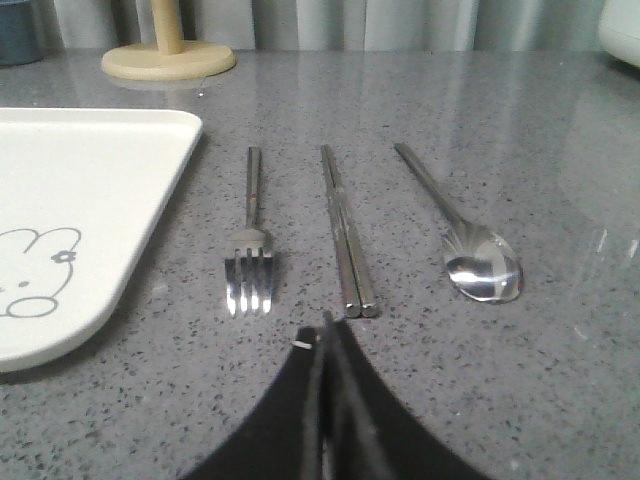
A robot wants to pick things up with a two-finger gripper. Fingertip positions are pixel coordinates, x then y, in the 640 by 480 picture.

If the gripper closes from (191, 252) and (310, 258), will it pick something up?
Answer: Yes

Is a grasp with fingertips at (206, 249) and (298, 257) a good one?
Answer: Yes

